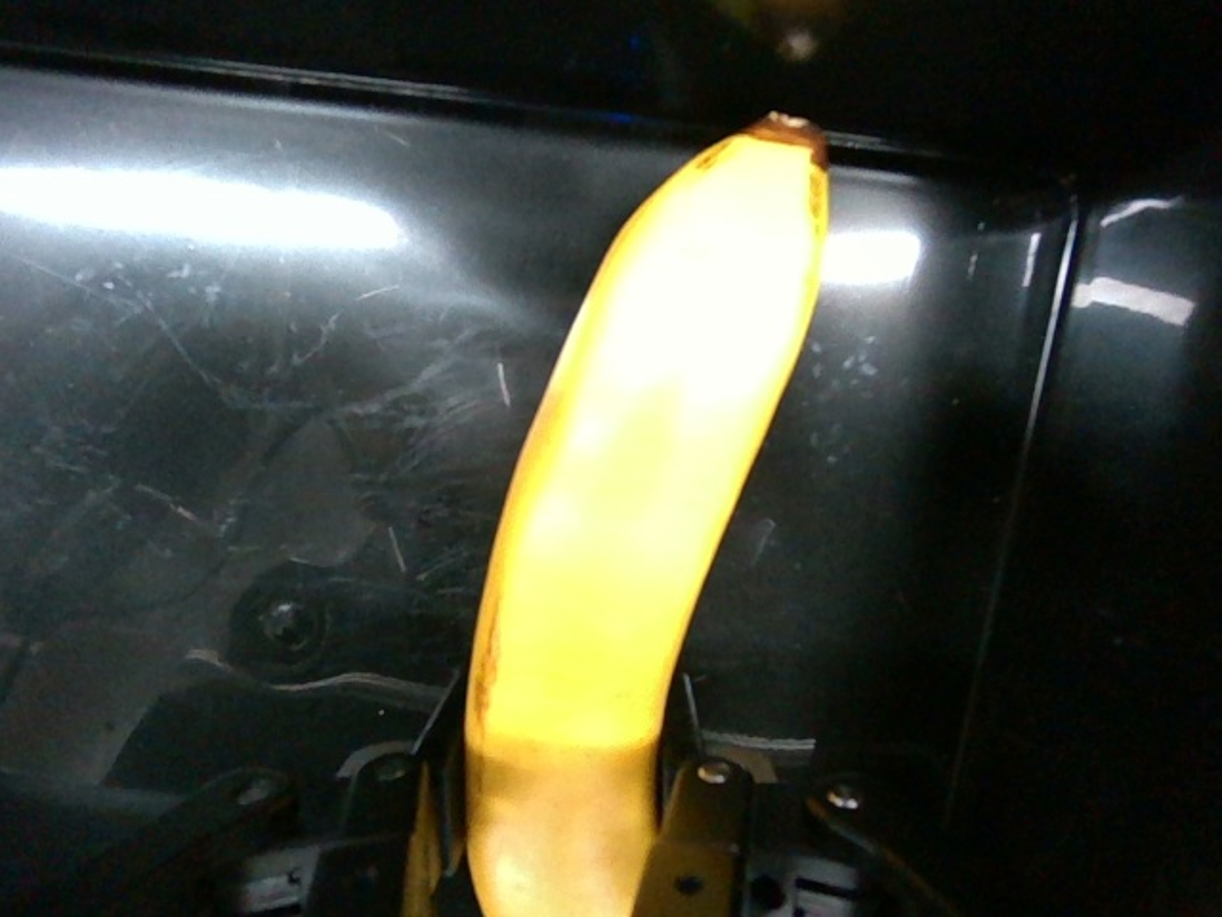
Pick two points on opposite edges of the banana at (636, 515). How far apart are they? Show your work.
Physical size ≈ 3.4 cm
Edges: (513, 480), (720, 540)
Apparent size = √((720 - 513)² + (540 - 480)²) = 216 px
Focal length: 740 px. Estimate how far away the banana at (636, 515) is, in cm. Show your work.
Depth = focal length × physical size / apparent size = 740 × 3.4 / 216 = 11.6 cm
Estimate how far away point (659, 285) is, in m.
0.108
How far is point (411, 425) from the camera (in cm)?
15.2
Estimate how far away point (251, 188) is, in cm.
14.4
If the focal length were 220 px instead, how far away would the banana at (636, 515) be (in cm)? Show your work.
Depth = focal length × physical size / apparent size = 220 × 3.4 / 216 = 3.5 cm
